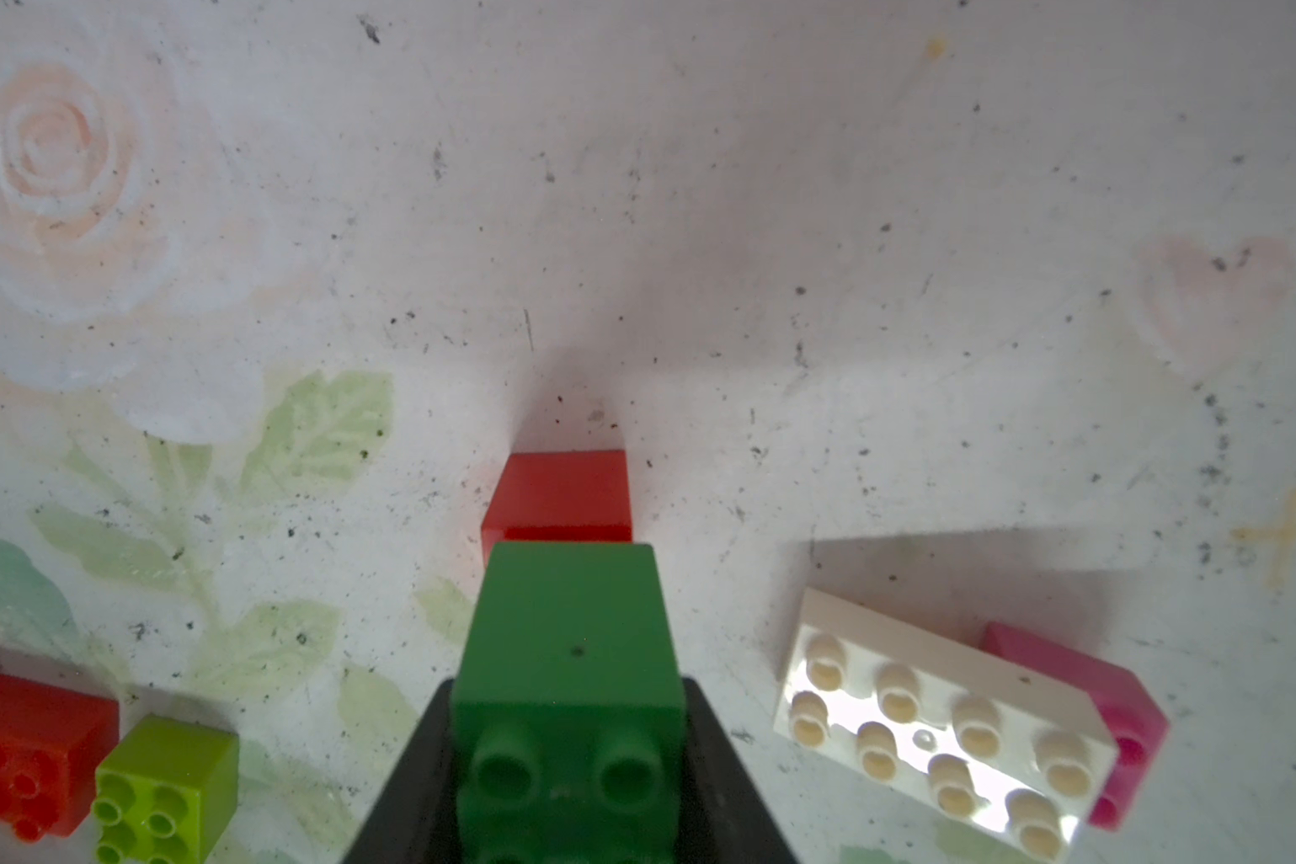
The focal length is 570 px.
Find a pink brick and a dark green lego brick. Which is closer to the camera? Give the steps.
Pink brick: pixel (1137, 725), depth ≈ 13.1 cm
Dark green lego brick: pixel (570, 693), depth ≈ 7.8 cm
Compare the depths: 7.8 < 13.1
Answer: dark green lego brick
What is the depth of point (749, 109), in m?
0.131
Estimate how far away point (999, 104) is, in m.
0.127
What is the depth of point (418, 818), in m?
0.066
